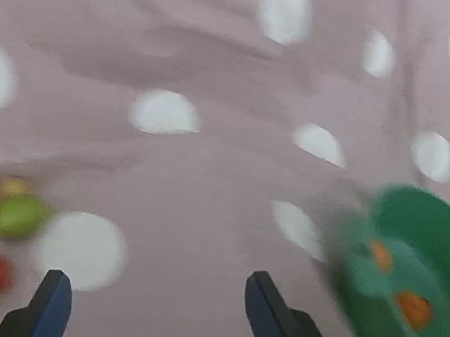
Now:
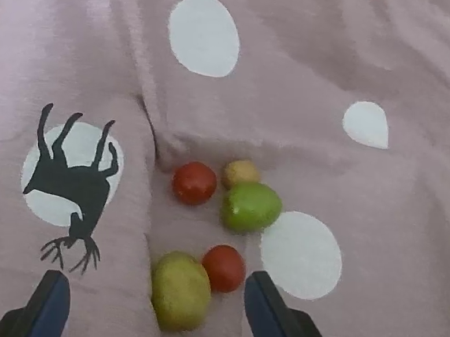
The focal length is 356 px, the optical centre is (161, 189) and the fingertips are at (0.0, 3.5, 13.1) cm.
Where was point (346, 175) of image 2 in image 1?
[128, 169]
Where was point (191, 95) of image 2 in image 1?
out of view
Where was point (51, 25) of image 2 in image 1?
out of view
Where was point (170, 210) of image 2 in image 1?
out of view
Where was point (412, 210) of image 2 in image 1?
[206, 188]
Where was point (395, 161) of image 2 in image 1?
[188, 144]
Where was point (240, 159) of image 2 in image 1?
[9, 178]
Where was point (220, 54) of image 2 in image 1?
out of view
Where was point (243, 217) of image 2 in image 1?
[4, 227]
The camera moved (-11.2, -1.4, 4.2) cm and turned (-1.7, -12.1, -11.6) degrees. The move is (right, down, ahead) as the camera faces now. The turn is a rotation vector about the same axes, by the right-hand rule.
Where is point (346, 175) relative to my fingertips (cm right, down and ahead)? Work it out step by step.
Same point in image 1: (128, 169)
Lens distortion: too large to triangulate
Estimated depth ≈ 26.8 cm
Right of the camera ≈ 15.4 cm
Down from the camera ≈ -1.2 cm
From the fingertips = (right, down, depth) - fingertips = (15.4, -1.2, 26.8) - (0.0, 3.5, 13.1) = (15.4, -4.7, 13.7) cm
Is that point where the fingertips would close? no
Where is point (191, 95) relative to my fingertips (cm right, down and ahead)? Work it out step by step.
Same point in image 1: out of view, so can't triangulate
Estimated depth ≈ 24.7 cm
Right of the camera ≈ 2.1 cm
Down from the camera ≈ -6.7 cm
From the fingertips = (right, down, depth) - fingertips = (2.1, -6.7, 24.7) - (0.0, 3.5, 13.1) = (2.1, -10.2, 11.6) cm
Is that point where the fingertips would close? no
